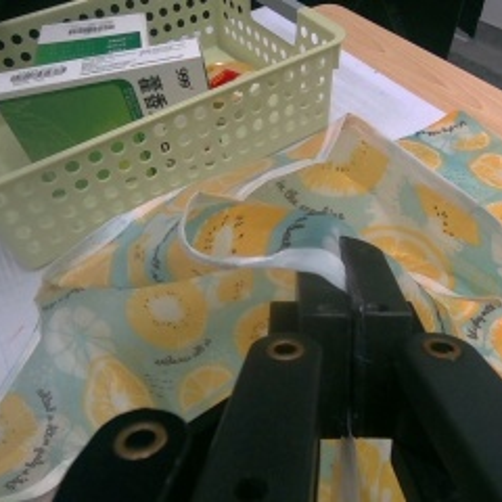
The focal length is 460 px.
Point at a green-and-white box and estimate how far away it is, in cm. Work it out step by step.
Pixel: (65, 101)
Endpoints: (5, 118), (205, 82)
Span in the image = sqrt((205 - 5)^2 + (118 - 82)^2) = 203 px
Physical span: about 13.6 cm
Distance from the camera = focal length * physical span / span in the image = 460 * 13.6 / 203 = 30.8 cm
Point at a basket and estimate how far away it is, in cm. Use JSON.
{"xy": [44, 201], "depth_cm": 28.6}
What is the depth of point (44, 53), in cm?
34.4
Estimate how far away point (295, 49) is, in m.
0.396
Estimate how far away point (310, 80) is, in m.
0.356
